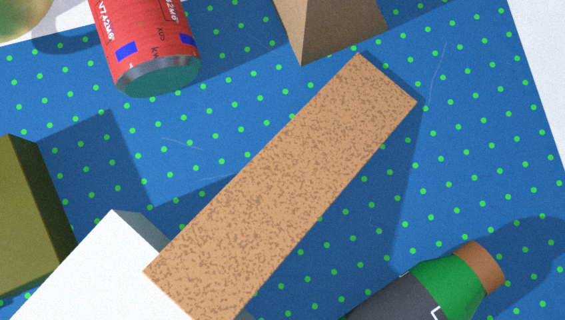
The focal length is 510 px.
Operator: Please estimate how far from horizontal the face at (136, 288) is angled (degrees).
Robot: 0
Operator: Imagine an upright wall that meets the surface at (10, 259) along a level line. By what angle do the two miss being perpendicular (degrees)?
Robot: 0
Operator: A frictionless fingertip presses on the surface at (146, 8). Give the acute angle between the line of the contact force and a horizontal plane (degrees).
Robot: 72
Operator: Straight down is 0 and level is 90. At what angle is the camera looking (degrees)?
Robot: 8
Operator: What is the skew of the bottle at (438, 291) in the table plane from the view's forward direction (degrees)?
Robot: 57
